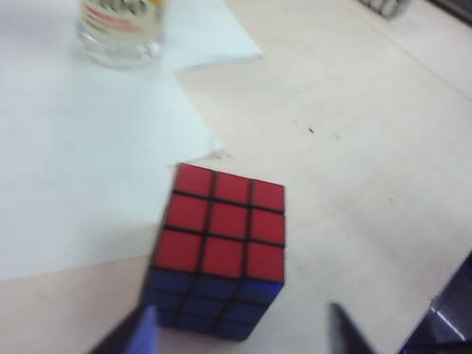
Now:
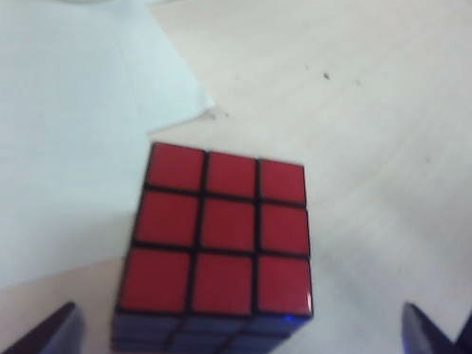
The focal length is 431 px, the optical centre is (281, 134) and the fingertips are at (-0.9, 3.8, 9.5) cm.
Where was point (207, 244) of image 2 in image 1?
[213, 231]
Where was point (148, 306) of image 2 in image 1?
[172, 266]
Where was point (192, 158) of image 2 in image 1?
[204, 175]
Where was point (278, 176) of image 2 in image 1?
[265, 191]
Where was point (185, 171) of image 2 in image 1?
[200, 183]
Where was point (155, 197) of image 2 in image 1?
[180, 199]
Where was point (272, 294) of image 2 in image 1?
[256, 267]
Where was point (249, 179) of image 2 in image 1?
[244, 192]
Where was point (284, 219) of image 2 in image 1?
[267, 220]
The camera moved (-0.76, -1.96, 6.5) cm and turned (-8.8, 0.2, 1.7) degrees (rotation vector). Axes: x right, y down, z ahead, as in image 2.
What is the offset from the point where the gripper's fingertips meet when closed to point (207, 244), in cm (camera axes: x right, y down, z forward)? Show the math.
Match in image 1: (213, 231)
Lens distortion: small
Corrected for the turn = (213, 231) rotated by (8.8, -0.2, -1.7) degrees = (215, 165)
Parallax in y = 165 − 244 = -79 px
Pixels from centre = 165 − 134 = 31 px
Depth = (focal length × move down − pixels from centre × move ahead) / parallax = (431 × (-1.96) − 31 × 6.5) / (-79) = (-844.76 − 201.5) / (-79) = -1046.26 / (-79) = 13.2 cm
Right of the camera = (x − centre x) × depth / focal length = (207 − 281) × 13.2 / 431 = -2.3 cm
Down from the camera = (y − centre y) × depth / focal length = (244 − 134) × 13.2 / 431 = 3.4 cm
From the fingertips = (right, down, depth) − fingertips = (-2.3, 3.4, 13.2) − (-0.9, 3.8, 9.5) = (-1.4, -0.4, 3.7) cm
Between the fingers? no
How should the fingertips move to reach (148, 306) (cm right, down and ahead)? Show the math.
Match in image 1: (172, 266)
Lens distortion: small
Corrected for the turn = (172, 266) rotated by (8.8, -0.2, -1.7) degrees = (177, 199)
Parallax in y = 199 − 306 = -107 px
Pixels from centre = 199 − 134 = 65 px
Depth = (focal length × move down − pixels from centre × move ahead) / parallax = (431 × (-1.96) − 65 × 6.5) / (-107) = (-844.76 − 422.5) / (-107) = -1267.26 / (-107) = 11.8 cm
Right of the camera = (x − centre x) × depth / focal length = (148 − 281) × 11.8 / 431 = -3.6 cm
Down from the camera = (y − centre y) × depth / focal length = (306 − 134) × 11.8 / 431 = 4.7 cm
From the fingertips = (right, down, depth) − fingertips = (-3.6, 4.7, 11.8) − (-0.9, 3.8, 9.5) = (-2.7, 0.9, 2.3) cm
Between the fingers? no
